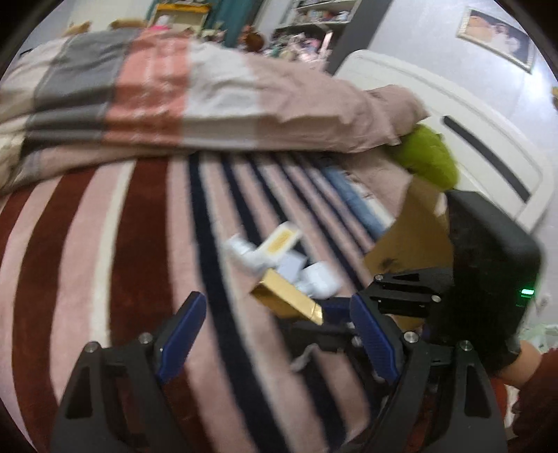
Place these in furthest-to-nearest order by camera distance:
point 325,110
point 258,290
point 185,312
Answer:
point 325,110, point 258,290, point 185,312

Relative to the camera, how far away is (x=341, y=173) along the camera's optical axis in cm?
60.9

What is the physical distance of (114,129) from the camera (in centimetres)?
26.3

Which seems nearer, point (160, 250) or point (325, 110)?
point (160, 250)

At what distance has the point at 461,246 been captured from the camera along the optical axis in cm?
8.2

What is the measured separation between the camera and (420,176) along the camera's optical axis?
2.140ft

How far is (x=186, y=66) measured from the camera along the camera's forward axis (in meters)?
0.318

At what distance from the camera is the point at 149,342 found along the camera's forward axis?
0.227 ft

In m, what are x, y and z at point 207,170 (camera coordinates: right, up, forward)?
(-0.137, 0.127, 0.386)

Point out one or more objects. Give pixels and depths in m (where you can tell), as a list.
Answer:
- cardboard box [412,237]: 0.257 m
- green plush toy [429,157]: 0.591 m
- folded striped duvet [174,98]: 0.321 m
- white headboard [453,115]

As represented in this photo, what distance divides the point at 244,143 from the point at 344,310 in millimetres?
396

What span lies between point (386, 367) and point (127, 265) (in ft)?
0.822

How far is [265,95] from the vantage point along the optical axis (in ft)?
1.340

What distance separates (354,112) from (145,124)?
20.73 inches

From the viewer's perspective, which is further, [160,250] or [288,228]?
[288,228]

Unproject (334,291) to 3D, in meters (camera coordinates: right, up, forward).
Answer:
(0.075, -0.074, 0.272)

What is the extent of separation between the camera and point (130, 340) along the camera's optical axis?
5.74 inches

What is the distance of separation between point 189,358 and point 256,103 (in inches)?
18.29
